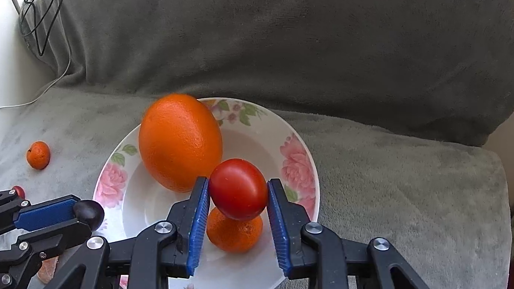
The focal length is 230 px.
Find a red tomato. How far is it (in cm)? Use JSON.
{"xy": [238, 193], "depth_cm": 10.5}
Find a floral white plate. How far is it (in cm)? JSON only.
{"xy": [226, 281], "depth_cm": 12.1}
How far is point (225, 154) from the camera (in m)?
0.20
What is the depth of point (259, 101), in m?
0.25
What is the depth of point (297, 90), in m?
0.22
